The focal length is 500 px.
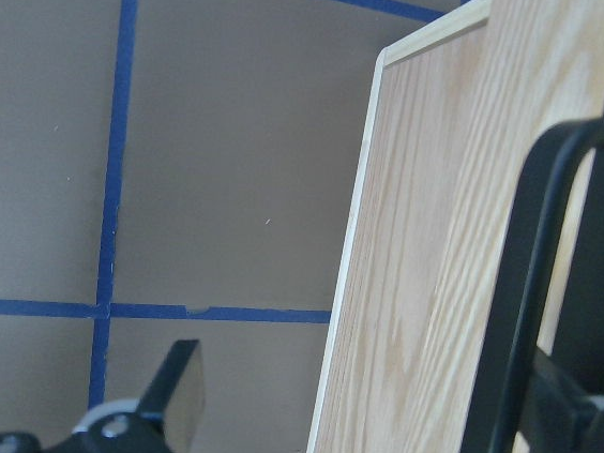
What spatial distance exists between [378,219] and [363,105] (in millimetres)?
96

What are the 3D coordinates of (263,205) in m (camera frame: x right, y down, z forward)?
(-0.027, -0.015, 0.360)

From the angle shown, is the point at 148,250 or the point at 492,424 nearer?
the point at 492,424

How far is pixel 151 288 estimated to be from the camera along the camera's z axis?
34.7cm

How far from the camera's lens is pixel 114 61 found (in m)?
0.324

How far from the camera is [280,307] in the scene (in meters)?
0.372

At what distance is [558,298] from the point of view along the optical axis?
17.1 centimetres

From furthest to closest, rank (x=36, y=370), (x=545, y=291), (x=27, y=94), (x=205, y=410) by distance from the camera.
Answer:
(x=205, y=410)
(x=36, y=370)
(x=27, y=94)
(x=545, y=291)

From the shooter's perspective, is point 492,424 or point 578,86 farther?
point 578,86

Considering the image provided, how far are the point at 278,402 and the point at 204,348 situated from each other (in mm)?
73

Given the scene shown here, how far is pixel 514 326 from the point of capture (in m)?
0.123

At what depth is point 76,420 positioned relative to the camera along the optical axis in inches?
13.59

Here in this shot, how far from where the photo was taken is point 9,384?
13.07 inches

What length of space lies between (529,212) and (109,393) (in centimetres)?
31.8

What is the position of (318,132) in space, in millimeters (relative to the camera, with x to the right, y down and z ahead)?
(12, -68, 363)

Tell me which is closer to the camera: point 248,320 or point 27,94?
point 27,94

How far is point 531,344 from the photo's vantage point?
12.3 cm

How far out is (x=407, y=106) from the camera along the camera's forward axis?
0.306 m

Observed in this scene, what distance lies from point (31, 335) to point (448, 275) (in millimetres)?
270

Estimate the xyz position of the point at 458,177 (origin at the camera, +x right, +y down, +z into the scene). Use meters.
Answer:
(0.075, -0.023, 0.237)

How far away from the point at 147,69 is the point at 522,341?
11.41 inches

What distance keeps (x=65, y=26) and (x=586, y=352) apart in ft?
1.077

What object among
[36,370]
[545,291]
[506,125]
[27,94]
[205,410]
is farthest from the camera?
[205,410]
